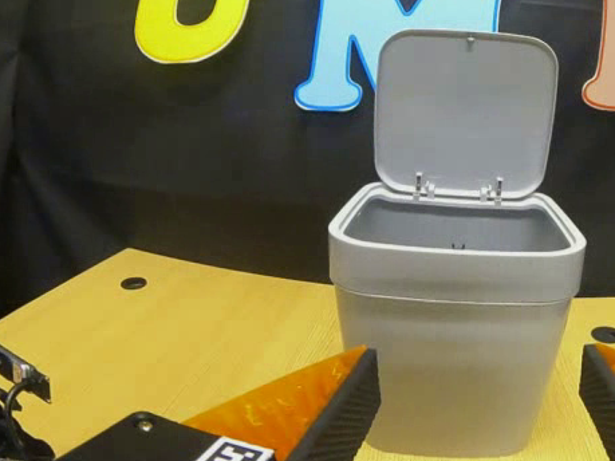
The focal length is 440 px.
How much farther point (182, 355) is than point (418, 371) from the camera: 24.2 centimetres.
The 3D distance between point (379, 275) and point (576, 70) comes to 55.1 centimetres.
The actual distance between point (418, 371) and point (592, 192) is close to 54.1 centimetres.
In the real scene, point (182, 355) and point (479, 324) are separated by 42.7 centimetres, point to point.
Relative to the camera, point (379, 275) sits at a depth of 27.8 centimetres.
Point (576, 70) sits 53.0 centimetres from the camera.
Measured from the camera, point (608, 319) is 60.4 centimetres away.
